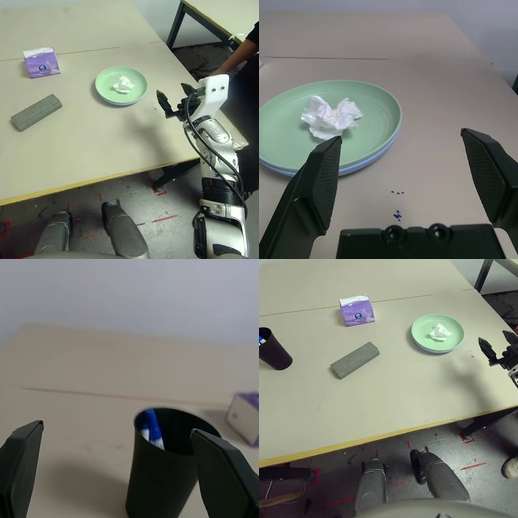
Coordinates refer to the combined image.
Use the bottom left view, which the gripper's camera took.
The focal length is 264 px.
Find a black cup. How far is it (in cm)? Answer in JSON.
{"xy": [162, 470], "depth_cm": 23.5}
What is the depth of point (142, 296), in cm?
103.5
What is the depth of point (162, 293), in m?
1.035
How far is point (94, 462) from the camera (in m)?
0.388
